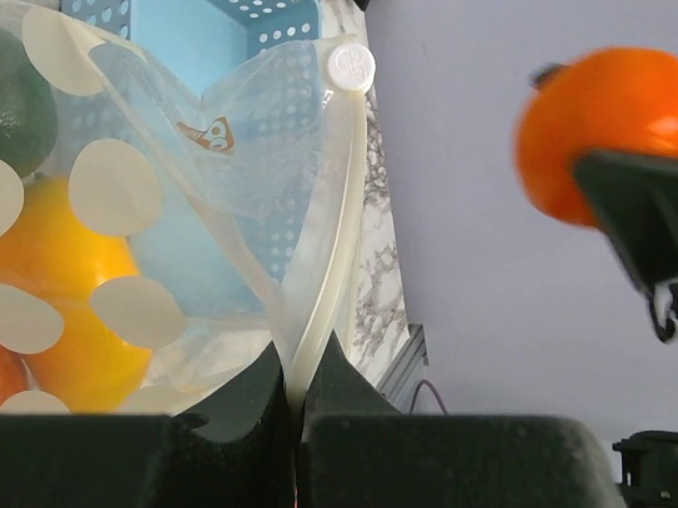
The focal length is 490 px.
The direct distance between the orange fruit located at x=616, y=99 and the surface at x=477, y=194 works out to 0.622m.
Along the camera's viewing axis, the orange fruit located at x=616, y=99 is 0.197m out.
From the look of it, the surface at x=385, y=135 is 0.831m from the camera.
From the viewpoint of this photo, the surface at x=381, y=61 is 0.799m away.
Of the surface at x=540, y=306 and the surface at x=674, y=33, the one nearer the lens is the surface at x=674, y=33.
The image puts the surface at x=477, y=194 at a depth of 0.807m.
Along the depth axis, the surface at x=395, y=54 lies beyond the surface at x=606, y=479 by 0.756m.
